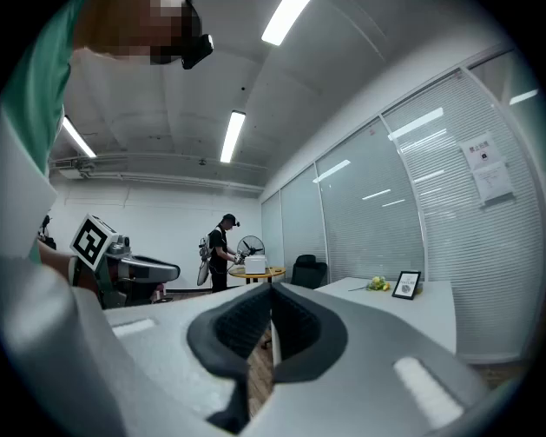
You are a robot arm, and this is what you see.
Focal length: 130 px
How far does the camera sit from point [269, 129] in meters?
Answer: 2.71
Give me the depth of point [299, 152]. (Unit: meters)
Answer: 2.32
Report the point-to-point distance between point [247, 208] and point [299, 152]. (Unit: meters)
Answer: 2.16
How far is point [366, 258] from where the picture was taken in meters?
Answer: 1.17
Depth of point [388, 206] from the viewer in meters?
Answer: 1.01
